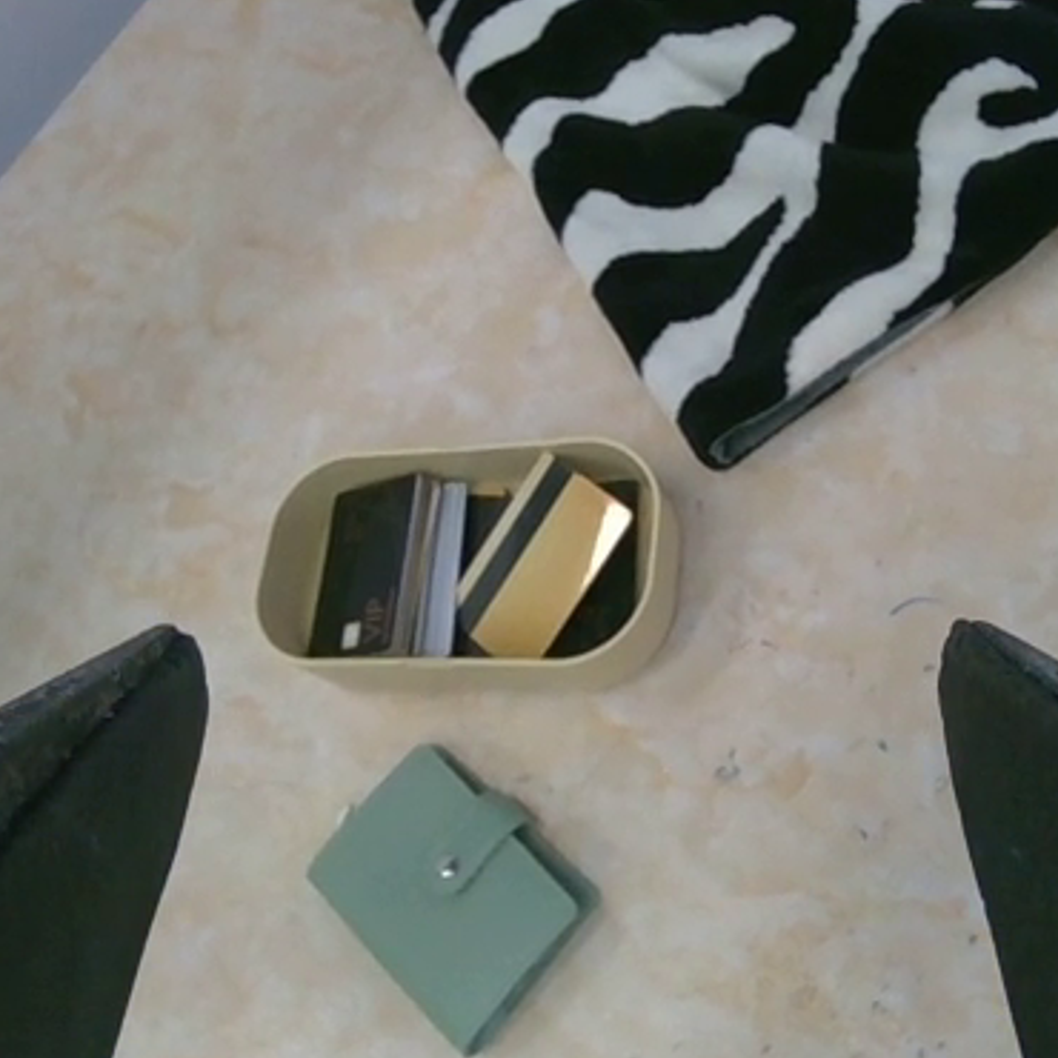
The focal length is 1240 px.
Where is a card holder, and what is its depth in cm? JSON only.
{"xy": [464, 902], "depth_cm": 48.4}
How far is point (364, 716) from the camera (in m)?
0.558
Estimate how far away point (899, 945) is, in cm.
44.5
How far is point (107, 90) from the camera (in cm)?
84.2
